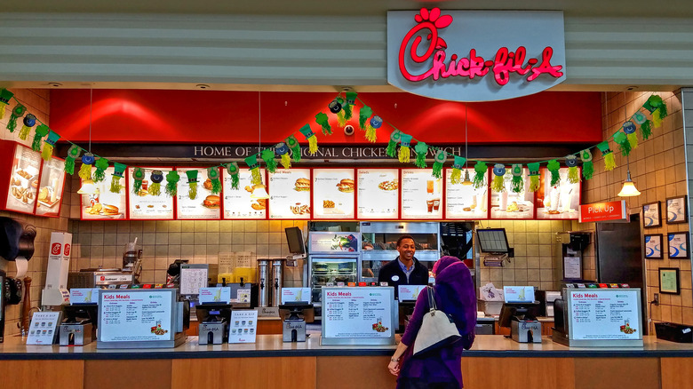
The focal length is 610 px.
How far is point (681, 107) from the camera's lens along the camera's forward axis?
4836 mm

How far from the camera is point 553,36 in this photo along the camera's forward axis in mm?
4383

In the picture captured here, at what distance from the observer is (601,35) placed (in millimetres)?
4469

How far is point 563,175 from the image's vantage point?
725 cm

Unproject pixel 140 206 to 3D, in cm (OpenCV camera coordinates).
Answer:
(-243, 14, 722)

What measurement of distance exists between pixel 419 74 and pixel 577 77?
1156 mm

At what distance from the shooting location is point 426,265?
7395 millimetres

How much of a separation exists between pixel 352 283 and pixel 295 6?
2071 millimetres

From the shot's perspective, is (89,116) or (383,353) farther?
(89,116)

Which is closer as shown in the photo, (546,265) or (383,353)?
(383,353)

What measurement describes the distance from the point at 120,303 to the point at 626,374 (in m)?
3.58

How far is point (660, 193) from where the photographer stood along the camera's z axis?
5.28 metres

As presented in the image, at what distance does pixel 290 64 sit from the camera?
4.42m

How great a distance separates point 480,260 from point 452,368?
424 cm

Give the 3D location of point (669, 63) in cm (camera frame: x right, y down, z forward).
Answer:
(239, -97, 451)

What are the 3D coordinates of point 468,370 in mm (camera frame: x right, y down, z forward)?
(832, 1201, 4152)

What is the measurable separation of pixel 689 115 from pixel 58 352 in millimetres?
4996

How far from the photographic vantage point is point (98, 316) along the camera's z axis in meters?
4.35

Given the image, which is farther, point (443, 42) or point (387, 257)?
point (387, 257)

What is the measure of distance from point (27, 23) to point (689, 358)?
17.1ft

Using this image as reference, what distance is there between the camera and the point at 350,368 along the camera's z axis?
420 centimetres
